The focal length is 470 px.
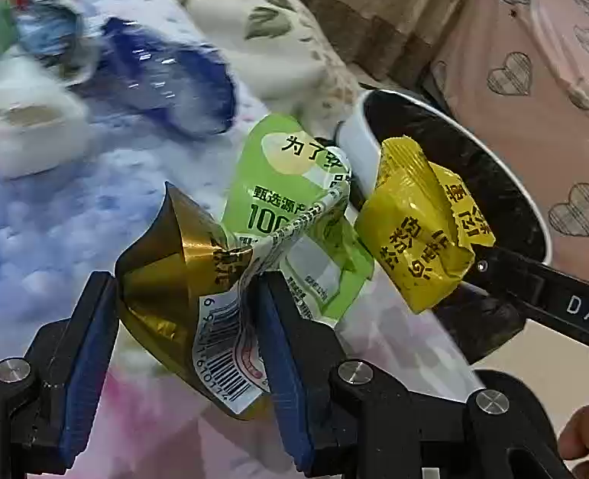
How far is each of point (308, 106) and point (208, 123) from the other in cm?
34.3

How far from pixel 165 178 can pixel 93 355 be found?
0.561ft

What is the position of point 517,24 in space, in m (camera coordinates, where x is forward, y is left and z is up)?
(1.576, -0.928, 0.775)

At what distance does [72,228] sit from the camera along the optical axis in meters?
0.196

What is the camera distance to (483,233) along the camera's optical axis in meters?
0.169

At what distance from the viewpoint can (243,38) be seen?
50.2 centimetres

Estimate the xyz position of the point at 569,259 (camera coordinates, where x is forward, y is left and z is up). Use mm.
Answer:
(1461, -979, -107)

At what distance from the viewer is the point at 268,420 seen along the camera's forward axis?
0.181 m

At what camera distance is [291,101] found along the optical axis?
563mm

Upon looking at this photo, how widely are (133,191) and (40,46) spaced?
101 mm

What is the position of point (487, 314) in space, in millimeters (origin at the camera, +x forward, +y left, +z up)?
(294, -130, -52)

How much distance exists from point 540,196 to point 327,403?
171.1 centimetres

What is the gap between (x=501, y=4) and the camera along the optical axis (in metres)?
1.633

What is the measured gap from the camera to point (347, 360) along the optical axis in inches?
3.49

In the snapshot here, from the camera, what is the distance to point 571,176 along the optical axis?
1.429 m

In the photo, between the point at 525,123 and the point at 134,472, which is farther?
the point at 525,123

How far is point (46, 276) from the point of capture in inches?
6.84

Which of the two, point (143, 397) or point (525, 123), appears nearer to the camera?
point (143, 397)

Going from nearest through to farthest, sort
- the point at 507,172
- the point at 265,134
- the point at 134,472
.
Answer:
the point at 134,472
the point at 265,134
the point at 507,172

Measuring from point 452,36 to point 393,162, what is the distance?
200.6cm

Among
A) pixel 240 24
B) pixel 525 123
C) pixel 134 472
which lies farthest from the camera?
pixel 525 123

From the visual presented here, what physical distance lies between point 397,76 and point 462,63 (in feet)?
1.049

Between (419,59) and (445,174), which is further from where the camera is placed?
(419,59)
